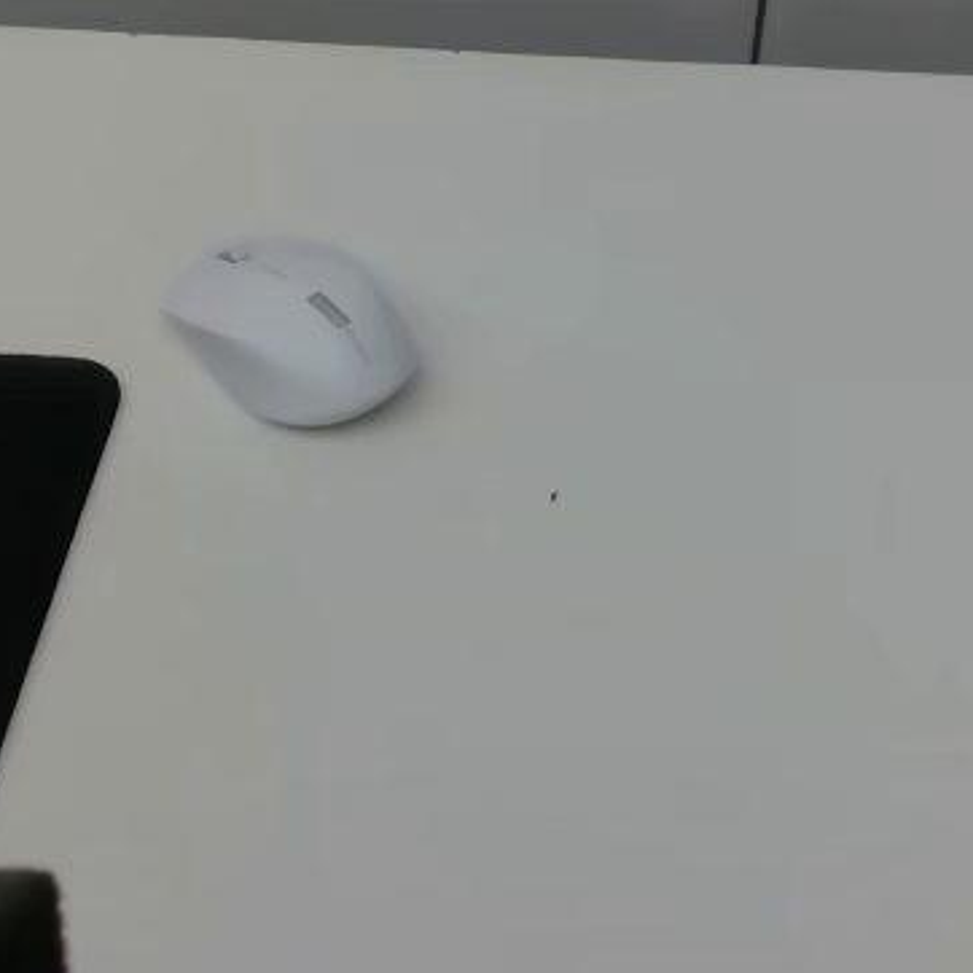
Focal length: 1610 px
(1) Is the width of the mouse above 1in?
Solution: Yep.
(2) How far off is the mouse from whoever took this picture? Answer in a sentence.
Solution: Looking through the camera, the mouse is about 20.1in away.
